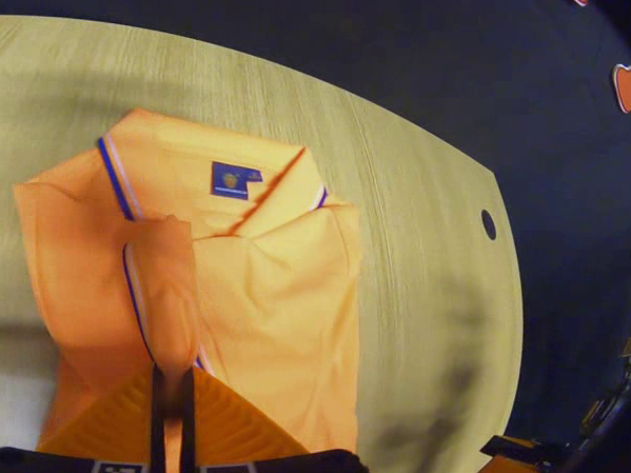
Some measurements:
1. the spot at pixel <295, 22> further than 110 millimetres from cam
(yes/no)
Yes.
2. the spot at pixel <143, 14> further than 400 millimetres from cam
(yes/no)
No.
3. the spot at pixel <50, 419> further than 200 millimetres from cam
(yes/no)
No.
4. the spot at pixel <359, 176> further than 120 millimetres from cam
(yes/no)
Yes.
5. the spot at pixel <359, 146> further than 100 millimetres from cam
(yes/no)
Yes.
6. the spot at pixel <322, 251> further than 330 millimetres from cam
(yes/no)
No.
